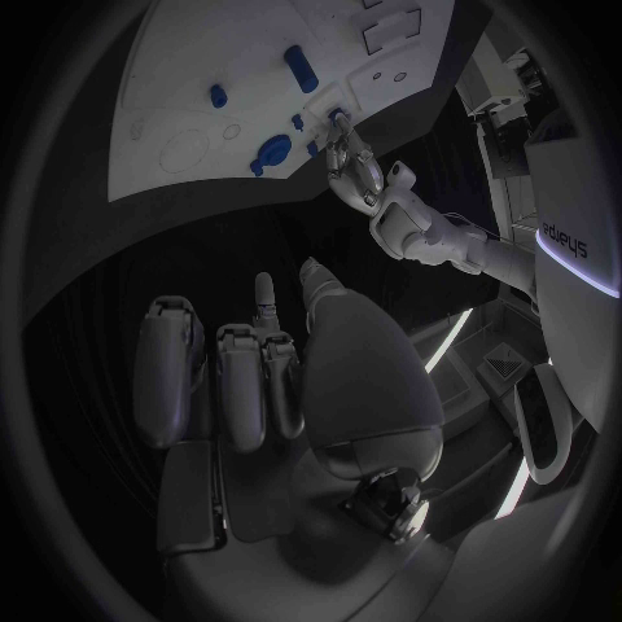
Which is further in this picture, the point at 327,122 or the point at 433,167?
the point at 433,167

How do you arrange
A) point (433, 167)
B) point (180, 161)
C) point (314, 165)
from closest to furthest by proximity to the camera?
1. point (180, 161)
2. point (314, 165)
3. point (433, 167)

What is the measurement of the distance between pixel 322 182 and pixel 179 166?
564 millimetres

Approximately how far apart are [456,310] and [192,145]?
1.629 m

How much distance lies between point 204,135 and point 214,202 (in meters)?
0.187

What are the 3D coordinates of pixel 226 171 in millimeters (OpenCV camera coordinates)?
(-135, -183, 234)

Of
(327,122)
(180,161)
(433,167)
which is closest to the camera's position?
(180,161)

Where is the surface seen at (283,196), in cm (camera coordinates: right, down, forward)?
(-8.4, -31.1, 54.1)

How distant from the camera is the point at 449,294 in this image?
1070 mm

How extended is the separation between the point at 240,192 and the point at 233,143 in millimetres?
170

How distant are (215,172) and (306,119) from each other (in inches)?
6.27

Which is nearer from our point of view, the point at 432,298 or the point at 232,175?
the point at 232,175

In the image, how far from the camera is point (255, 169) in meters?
0.257

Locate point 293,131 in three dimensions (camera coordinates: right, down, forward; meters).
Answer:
(-0.024, -0.238, 0.230)

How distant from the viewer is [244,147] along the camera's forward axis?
0.205 meters

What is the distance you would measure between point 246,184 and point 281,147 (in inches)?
4.99

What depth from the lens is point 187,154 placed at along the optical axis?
14.7cm

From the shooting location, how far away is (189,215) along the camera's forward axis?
287 mm

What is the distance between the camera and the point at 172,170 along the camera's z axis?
0.497ft

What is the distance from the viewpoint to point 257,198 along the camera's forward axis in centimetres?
43.6

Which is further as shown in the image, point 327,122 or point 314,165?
point 314,165

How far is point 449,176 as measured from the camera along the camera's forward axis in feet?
2.991

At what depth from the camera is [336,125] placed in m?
0.221
